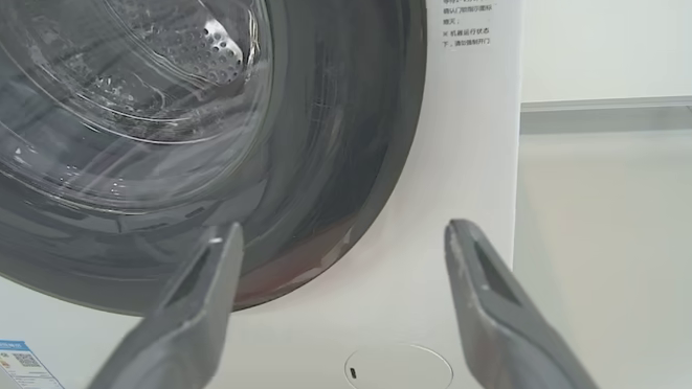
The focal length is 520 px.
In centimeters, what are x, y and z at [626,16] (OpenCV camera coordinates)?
(49.0, -31.1, 90.2)

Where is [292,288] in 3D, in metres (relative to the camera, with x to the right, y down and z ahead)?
(-0.047, 0.084, 0.458)

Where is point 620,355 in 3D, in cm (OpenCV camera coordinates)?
(34.4, 20.2, 62.5)

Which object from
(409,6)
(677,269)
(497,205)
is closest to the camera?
(409,6)

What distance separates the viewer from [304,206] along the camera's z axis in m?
0.399

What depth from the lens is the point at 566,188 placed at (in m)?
0.937

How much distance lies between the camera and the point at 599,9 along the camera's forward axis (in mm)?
905

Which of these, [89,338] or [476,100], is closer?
[476,100]

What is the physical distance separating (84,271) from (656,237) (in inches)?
31.02

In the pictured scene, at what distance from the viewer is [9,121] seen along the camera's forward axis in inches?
17.54

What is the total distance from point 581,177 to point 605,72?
200 mm

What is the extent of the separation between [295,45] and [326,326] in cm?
28.4

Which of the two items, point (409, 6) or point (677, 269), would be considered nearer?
point (409, 6)

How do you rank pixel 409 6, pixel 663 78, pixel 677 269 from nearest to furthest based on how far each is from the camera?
pixel 409 6, pixel 677 269, pixel 663 78

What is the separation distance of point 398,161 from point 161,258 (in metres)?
0.213

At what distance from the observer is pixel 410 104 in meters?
0.352

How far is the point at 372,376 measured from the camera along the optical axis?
1.805ft

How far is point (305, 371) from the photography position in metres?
0.557

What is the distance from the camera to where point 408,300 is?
480 mm

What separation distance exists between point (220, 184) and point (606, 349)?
0.525 metres

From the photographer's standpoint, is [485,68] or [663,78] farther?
[663,78]

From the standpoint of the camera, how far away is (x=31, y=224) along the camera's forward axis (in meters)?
0.448

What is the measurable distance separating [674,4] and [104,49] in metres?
0.903
